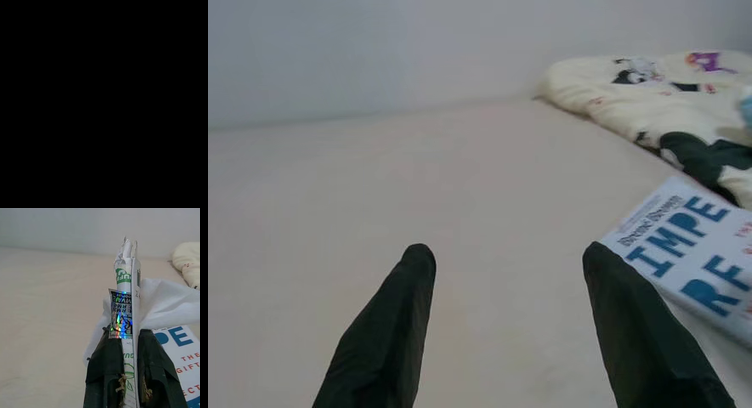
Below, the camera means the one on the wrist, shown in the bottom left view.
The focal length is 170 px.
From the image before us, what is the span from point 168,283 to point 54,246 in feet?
2.97

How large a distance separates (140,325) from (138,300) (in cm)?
1.3

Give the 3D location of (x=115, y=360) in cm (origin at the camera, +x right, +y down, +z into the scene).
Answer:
(0.6, 2.1, 6.7)

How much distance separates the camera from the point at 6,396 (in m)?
0.22

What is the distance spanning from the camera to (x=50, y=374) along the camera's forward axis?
23.9cm

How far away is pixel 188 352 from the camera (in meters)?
0.22

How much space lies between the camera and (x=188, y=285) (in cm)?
51.5

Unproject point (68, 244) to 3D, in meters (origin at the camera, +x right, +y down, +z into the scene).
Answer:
(-0.159, -0.327, 0.883)

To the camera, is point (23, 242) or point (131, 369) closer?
point (131, 369)

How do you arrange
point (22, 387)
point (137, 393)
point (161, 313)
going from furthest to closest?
point (22, 387) → point (161, 313) → point (137, 393)

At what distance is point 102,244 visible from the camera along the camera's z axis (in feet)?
2.75

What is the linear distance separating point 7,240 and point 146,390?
1.12 metres

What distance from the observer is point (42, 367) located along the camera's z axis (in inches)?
9.82

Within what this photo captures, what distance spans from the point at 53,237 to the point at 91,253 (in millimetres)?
225

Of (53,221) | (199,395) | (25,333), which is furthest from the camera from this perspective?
(53,221)

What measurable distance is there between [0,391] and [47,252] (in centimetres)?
76.2

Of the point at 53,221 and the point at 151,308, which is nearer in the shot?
the point at 151,308

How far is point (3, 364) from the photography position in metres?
0.26

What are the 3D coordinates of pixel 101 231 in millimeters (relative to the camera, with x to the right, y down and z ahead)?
(5, -368, 817)

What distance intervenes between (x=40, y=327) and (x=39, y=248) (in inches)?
28.76

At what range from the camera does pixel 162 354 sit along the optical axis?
2.80 inches

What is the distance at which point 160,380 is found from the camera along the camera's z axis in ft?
0.20

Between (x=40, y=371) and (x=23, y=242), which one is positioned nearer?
(x=40, y=371)
